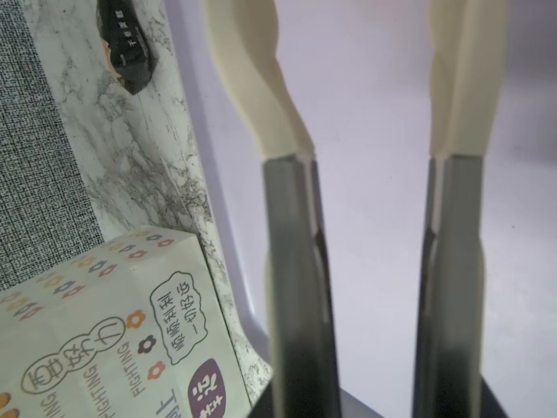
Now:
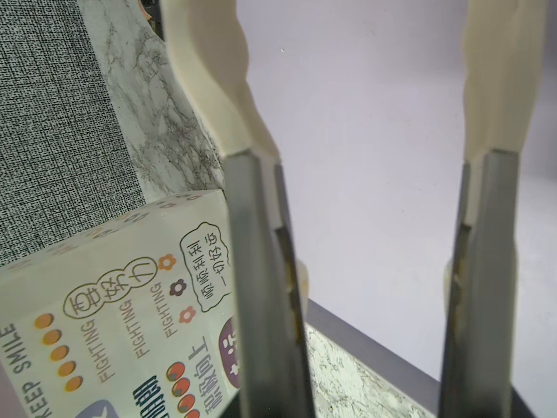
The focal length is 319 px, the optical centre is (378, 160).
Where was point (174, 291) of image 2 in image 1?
[143, 348]
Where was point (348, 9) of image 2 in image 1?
[317, 115]
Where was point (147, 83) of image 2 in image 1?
[109, 122]
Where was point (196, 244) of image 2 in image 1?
[167, 296]
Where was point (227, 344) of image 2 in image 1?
[196, 391]
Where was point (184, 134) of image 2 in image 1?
[150, 177]
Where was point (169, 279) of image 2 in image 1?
[138, 337]
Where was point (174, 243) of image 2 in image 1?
[144, 297]
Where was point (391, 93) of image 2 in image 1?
[354, 189]
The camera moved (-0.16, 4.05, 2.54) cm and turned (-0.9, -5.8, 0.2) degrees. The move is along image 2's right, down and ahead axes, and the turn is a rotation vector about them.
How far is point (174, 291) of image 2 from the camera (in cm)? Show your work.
Match in image 1: (143, 348)
Lens distortion: small, but non-square pixels can throw off triangulation
Estimated depth ~ 27.2 cm
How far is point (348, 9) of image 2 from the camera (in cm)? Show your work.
Match in image 1: (317, 115)
Lens distortion: small, but non-square pixels can throw off triangulation
Estimated depth ~ 14.9 cm
